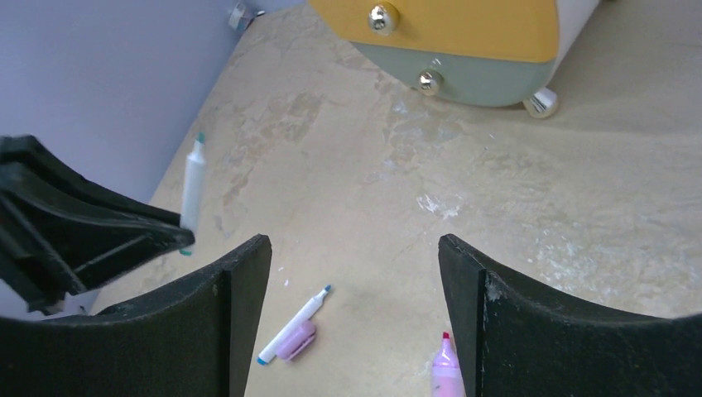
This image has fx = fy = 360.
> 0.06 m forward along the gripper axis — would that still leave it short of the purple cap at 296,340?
No.
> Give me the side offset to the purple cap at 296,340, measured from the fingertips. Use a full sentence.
The lateral offset of the purple cap at 296,340 from the gripper fingertips is 5.5 cm to the left.
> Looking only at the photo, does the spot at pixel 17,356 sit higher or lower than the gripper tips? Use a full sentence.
The spot at pixel 17,356 is lower in the photo.
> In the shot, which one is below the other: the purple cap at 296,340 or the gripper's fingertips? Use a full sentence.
In the shot, the purple cap at 296,340 is below the gripper's fingertips.
